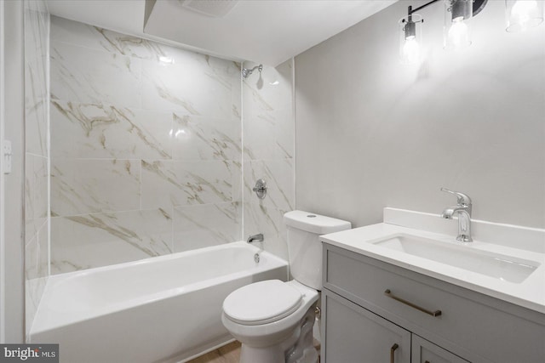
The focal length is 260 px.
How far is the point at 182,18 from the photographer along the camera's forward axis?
4.89 ft

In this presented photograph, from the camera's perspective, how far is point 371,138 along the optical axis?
5.08 feet

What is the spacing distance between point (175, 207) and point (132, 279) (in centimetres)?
67

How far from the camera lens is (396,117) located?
56.1 inches

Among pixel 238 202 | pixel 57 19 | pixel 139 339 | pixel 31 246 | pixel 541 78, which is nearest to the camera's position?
pixel 541 78

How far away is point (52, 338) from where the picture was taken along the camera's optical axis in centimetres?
133

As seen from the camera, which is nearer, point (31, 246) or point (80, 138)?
point (31, 246)

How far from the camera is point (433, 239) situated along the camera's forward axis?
116 cm

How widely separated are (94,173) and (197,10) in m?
1.46

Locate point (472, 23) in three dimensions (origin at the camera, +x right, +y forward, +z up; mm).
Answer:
(855, 1134, 678)

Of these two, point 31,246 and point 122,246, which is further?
point 122,246

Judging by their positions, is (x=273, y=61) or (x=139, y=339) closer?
(x=139, y=339)

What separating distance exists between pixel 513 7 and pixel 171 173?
7.70 ft

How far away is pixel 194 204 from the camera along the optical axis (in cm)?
253

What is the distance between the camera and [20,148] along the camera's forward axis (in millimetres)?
1050

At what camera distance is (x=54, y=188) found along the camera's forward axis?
6.28ft

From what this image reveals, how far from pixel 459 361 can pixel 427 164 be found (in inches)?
32.7

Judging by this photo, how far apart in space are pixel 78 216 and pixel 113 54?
1.30m

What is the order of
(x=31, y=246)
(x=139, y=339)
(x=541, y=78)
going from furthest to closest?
1. (x=139, y=339)
2. (x=31, y=246)
3. (x=541, y=78)

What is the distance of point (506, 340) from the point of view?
0.69 m

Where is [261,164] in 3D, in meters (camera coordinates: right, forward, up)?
(-0.11, 2.50, 0.16)

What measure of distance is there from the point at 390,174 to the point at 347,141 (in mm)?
365

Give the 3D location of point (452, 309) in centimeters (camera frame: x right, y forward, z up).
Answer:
(54, 79, -38)
